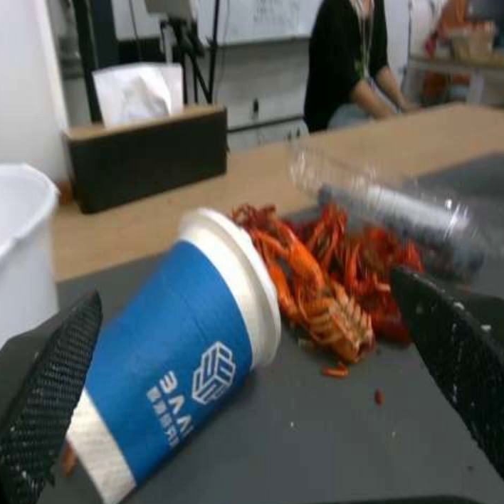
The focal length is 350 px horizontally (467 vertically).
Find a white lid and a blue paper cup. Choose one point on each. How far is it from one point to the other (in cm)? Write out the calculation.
White lid: at (208, 229), depth ≈ 20.4 cm
Blue paper cup: at (201, 325), depth ≈ 18.5 cm
Gap across the image ≈ 4.0 cm
Depth gap = 20.4 - 18.5 = 1.9 cm
Straight-line distance = √(gap across the image² + depth gap²) = √(4.0² + 1.9²) = 4.4 cm
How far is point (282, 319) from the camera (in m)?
0.284
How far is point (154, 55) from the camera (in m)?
2.390
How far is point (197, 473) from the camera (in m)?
0.196
